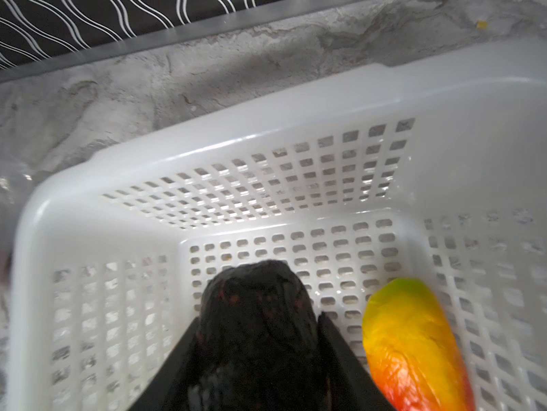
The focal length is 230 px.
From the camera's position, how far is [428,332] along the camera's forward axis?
12.4 cm

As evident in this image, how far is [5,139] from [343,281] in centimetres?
47.0

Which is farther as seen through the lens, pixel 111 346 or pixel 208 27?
pixel 208 27

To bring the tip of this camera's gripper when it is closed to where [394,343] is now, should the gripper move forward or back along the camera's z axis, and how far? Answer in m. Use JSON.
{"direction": "forward", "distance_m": 0.032}

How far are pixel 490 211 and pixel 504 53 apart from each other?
62 mm

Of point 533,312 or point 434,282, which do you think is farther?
point 434,282

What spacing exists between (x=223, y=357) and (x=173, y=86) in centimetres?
25.0

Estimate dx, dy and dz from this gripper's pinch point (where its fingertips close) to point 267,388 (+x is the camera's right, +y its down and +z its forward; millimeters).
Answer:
(5, -3, -34)

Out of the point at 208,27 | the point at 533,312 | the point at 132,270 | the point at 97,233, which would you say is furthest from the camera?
the point at 208,27

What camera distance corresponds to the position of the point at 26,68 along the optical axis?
32.3cm

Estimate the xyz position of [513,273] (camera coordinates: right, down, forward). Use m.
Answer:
(0.099, 0.026, 0.102)

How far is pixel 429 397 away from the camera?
0.387 ft

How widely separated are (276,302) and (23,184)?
0.40 metres

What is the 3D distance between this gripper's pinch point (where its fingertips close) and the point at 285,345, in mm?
33

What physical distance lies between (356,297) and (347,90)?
0.463 feet

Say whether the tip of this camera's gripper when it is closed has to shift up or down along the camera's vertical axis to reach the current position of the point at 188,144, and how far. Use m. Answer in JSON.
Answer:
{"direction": "up", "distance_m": 0.073}

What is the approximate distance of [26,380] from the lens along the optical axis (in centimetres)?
11.6

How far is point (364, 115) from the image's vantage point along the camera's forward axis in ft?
0.29

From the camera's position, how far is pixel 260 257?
191mm

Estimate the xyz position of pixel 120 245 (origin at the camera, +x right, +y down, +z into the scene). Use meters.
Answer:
(-0.111, 0.027, 0.159)

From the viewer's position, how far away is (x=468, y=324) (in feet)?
0.43

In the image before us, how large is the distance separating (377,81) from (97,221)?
0.17 meters

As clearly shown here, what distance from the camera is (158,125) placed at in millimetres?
236

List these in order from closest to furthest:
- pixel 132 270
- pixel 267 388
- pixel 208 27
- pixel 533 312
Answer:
pixel 267 388 → pixel 533 312 → pixel 132 270 → pixel 208 27

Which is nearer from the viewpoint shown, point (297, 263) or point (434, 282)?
point (434, 282)

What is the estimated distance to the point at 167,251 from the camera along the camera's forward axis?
0.19 m

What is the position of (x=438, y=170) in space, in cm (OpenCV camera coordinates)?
(8.0, -1.6, 11.6)
